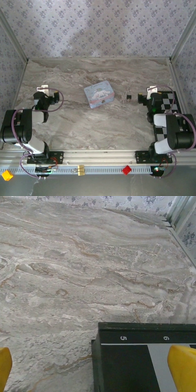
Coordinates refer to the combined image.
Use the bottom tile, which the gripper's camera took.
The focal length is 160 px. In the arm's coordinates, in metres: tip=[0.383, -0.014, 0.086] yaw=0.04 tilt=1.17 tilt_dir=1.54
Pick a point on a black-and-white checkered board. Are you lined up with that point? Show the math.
Black-and-white checkered board: at (132, 367)
Spot straight below the gripper: (79, 382)
Error right in the image ≈ 0.038 m
Error up in the image ≈ 0.002 m
Image right, in the arm's axes = (cos(yaw), sin(yaw)) = (cos(0.04), sin(0.04)) = (0.999, 0.040)
Image up, in the arm's axes = (-sin(yaw), cos(yaw)) = (-0.040, 0.999)
Move = error right · image right + error up · image up = 0.038 · (0.999, 0.040) + 0.002 · (-0.040, 0.999) = (0.038, 0.004) m
Goal = tip + move = (0.383, -0.014) + (0.038, 0.004) = (0.421, -0.010) m
Length of the move = √(0.038² + 0.004²) = 0.038 m
Lined up (within 0.02 m)? 0.038 ≥ 0.02, so no
